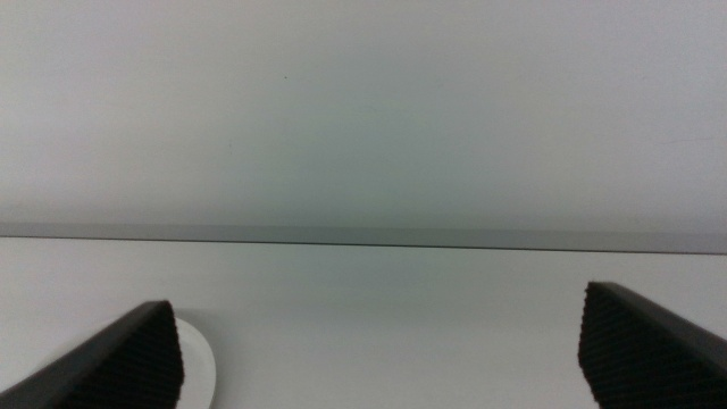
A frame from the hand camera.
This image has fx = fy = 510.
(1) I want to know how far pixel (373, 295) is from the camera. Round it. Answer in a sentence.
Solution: From where the picture was taken, pixel (373, 295) is about 59 centimetres away.
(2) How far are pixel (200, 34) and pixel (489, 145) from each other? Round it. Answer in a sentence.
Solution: Between pixel (200, 34) and pixel (489, 145), the distance is 36 centimetres.
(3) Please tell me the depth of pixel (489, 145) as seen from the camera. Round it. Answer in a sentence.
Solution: From the viewpoint of this photo, pixel (489, 145) is 63 centimetres away.
